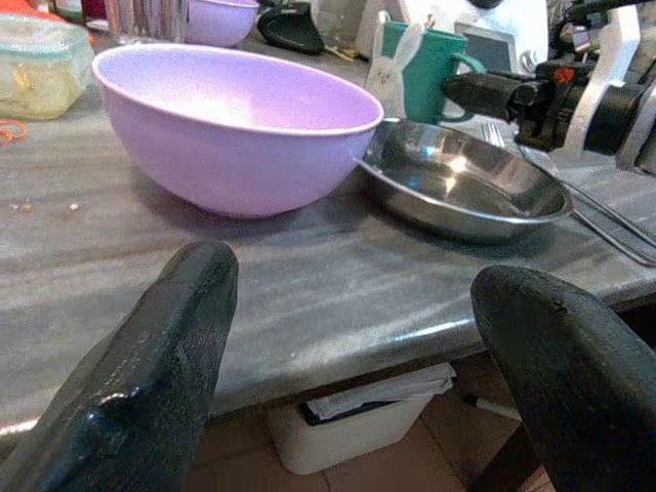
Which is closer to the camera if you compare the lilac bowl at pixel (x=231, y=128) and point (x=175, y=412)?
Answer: point (x=175, y=412)
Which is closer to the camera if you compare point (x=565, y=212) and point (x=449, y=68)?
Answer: point (x=565, y=212)
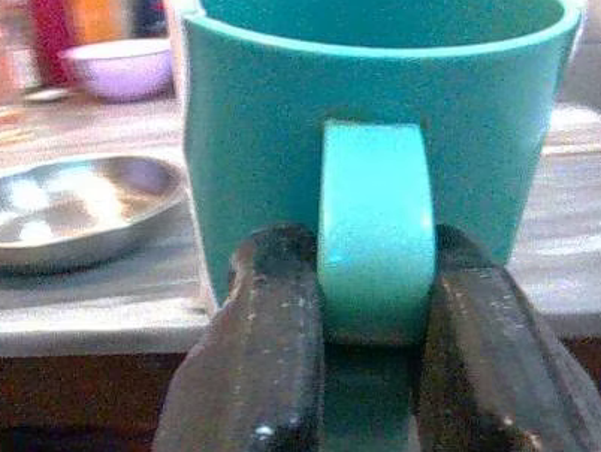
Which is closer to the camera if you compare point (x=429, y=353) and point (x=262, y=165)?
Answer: point (x=429, y=353)
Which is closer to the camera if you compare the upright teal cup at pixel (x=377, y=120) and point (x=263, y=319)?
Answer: point (x=263, y=319)
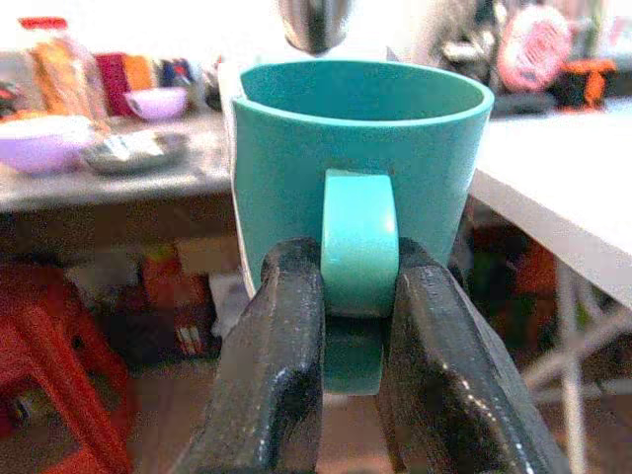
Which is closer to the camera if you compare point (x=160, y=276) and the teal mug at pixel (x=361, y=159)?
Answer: teal mug at pixel (x=361, y=159)
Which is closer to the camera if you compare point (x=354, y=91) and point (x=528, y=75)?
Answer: point (x=354, y=91)
